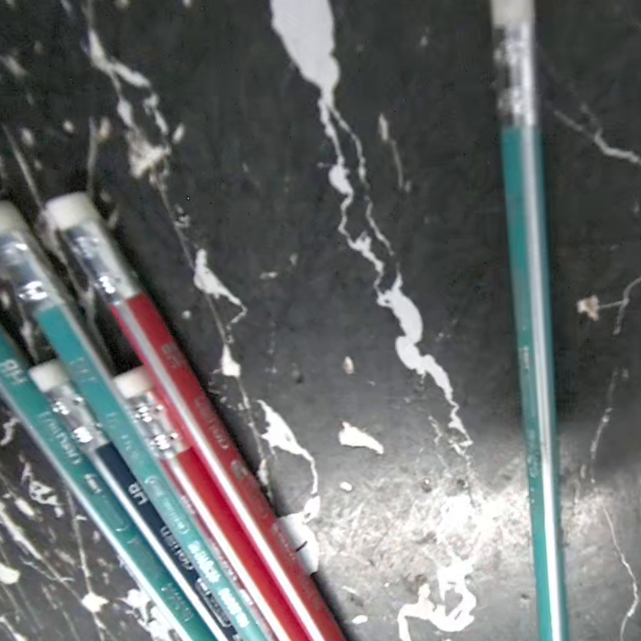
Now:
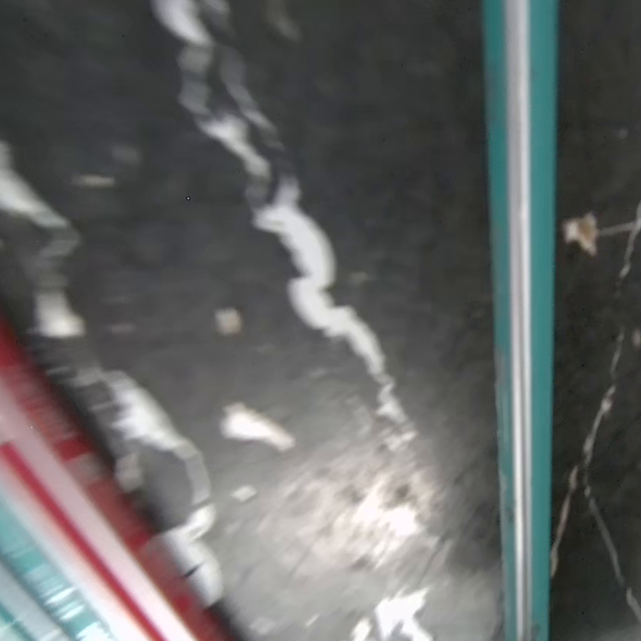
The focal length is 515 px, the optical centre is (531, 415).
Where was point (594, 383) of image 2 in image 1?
[597, 405]
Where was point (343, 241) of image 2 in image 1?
[430, 313]
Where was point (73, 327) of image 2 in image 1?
[240, 370]
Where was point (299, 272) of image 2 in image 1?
[402, 332]
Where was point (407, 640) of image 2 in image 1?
[458, 598]
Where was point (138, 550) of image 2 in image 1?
[267, 529]
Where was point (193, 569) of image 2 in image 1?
[302, 544]
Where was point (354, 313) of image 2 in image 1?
[434, 359]
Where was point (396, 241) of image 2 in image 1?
[466, 313]
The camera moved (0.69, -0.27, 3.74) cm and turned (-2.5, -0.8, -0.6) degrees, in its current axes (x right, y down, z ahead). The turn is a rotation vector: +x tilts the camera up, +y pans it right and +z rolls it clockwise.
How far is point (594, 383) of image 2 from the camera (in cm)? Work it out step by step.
Same point in image 1: (597, 405)
Lens distortion: small
Corrected for the turn = (597, 405) rotated by (2.5, 0.8, 0.6) degrees = (605, 383)
Shift in x = 605 − 594 = 11 px
Pixels from centre = 605 − 531 = 74 px
Depth = (focal length × move right − pixels from centre × move ahead) ÷ shift = (515 × 0.69 − 74 × 3.74) ÷ 11 = (355.35 − 276.76) ÷ 11 = 78.59 ÷ 11 = 7.1 cm
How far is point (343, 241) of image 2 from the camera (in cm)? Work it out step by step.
Same point in image 1: (430, 313)
Lens distortion: small, but non-square pixels can throw off triangulation
Estimated depth ≈ 7.3 cm
